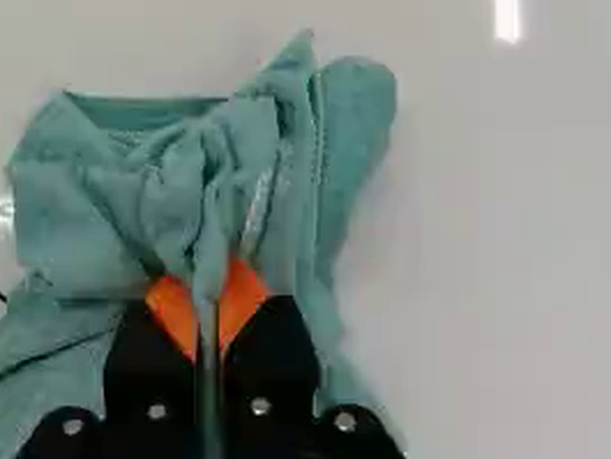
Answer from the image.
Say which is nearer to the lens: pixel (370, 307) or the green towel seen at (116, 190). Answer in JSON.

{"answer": "green towel seen at (116, 190)"}

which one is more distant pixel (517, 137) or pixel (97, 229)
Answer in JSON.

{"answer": "pixel (517, 137)"}

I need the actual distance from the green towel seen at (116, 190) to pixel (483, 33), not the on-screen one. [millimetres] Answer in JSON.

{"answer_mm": 181}

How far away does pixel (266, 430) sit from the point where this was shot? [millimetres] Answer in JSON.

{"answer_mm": 126}

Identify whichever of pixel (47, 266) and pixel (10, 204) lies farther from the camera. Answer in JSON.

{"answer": "pixel (10, 204)"}

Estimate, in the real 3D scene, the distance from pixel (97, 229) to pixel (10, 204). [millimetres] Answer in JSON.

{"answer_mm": 71}

